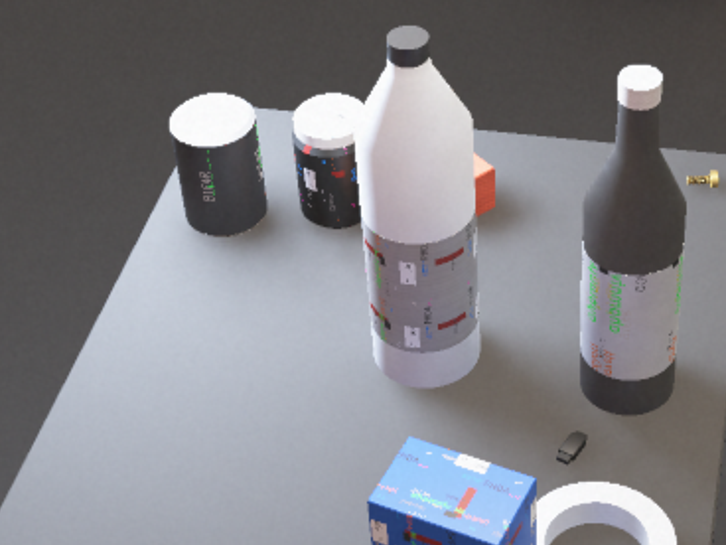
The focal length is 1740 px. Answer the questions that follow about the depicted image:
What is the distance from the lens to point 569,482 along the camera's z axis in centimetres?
131.9

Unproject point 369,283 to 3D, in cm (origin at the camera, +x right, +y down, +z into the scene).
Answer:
(0.5, 0.8, 136.5)

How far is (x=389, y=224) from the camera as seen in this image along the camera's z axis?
4.244ft

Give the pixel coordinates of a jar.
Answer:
[328,160]

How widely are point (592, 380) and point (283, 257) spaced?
320 mm

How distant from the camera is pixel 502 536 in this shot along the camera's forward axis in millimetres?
1083

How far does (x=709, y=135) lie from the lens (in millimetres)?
2905

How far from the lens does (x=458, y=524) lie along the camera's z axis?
1093 millimetres

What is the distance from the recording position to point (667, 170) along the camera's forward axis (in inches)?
48.77

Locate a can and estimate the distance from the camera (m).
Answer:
[219,164], 1.499 m

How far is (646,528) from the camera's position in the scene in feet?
4.10

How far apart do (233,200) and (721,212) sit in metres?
0.43

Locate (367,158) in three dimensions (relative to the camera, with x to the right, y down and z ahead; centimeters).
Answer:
(0.4, -8.3, 126.5)

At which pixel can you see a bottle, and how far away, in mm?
(419, 218), 1282 mm

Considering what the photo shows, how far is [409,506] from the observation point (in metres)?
1.11

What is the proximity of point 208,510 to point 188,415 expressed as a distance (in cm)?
10.2

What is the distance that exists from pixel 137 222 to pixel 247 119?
1362mm
